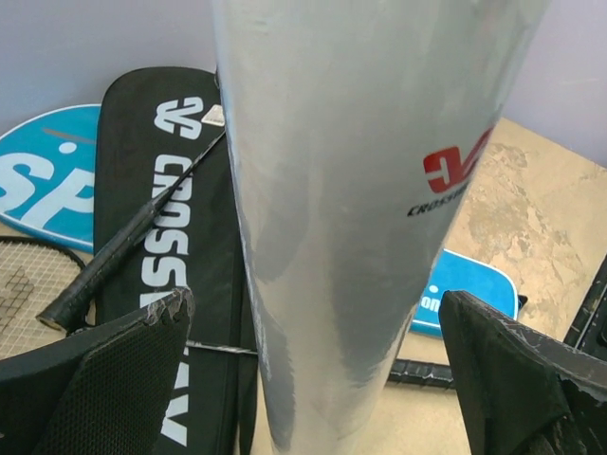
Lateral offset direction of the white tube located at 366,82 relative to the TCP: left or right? right
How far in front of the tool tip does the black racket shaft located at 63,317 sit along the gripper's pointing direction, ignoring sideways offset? about 4.5 inches
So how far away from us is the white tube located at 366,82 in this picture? about 2.5 inches
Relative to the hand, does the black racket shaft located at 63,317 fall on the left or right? left
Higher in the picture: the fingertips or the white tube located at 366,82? the white tube located at 366,82
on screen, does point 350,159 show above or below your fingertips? above
